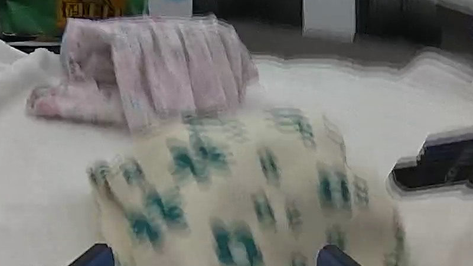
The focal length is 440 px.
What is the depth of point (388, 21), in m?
1.76
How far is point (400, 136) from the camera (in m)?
0.53
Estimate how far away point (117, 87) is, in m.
0.46
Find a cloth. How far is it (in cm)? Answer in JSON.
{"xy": [134, 71], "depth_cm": 43.0}
